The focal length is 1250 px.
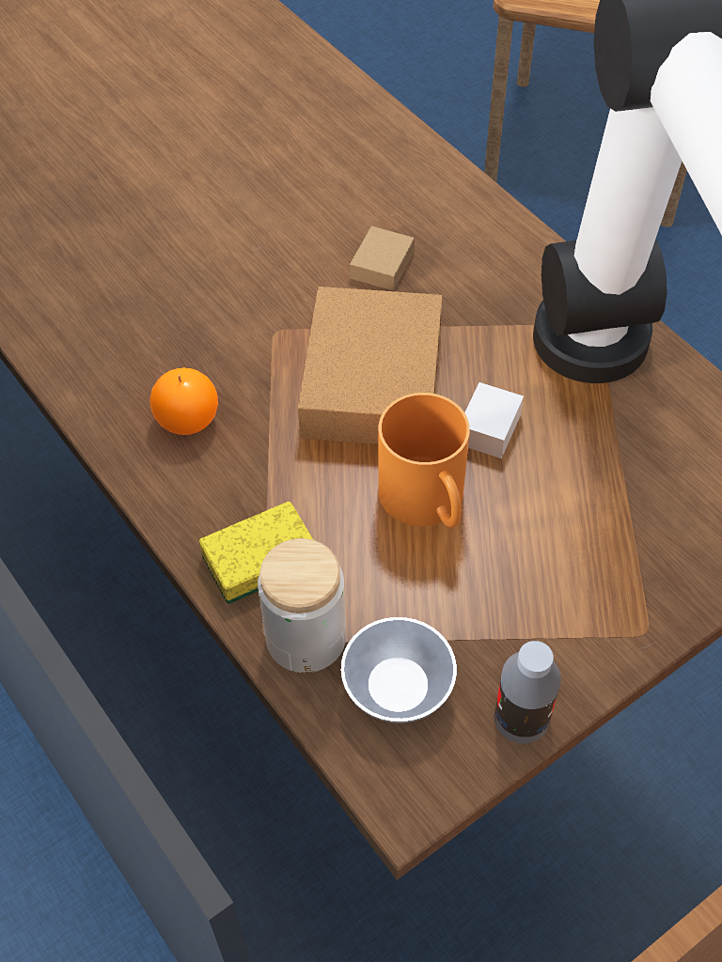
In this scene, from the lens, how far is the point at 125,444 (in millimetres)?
1389

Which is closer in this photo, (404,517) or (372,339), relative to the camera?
(404,517)

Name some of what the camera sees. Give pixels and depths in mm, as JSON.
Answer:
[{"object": "jar", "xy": [303, 605], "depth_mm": 1120}, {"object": "bottle", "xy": [527, 693], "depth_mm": 1106}]

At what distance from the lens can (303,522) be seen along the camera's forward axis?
4.237ft

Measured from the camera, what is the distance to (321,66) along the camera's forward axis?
5.820 ft

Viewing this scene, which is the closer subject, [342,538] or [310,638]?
[310,638]

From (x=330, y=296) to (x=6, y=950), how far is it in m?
1.060

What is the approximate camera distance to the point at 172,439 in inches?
54.84

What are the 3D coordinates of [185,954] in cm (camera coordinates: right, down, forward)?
(-19.9, 53.8, 142.7)

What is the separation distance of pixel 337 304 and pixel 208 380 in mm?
180

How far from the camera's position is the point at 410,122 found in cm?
170.2

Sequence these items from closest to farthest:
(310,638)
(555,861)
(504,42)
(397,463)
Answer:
1. (310,638)
2. (397,463)
3. (555,861)
4. (504,42)

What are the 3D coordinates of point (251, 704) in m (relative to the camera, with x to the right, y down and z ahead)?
(-0.175, 0.357, 2.008)

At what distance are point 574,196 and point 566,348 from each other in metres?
1.366

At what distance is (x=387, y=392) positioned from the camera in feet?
4.457

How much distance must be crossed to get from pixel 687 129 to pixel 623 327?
405 millimetres

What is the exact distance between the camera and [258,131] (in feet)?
5.554

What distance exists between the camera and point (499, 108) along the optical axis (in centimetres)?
250.5
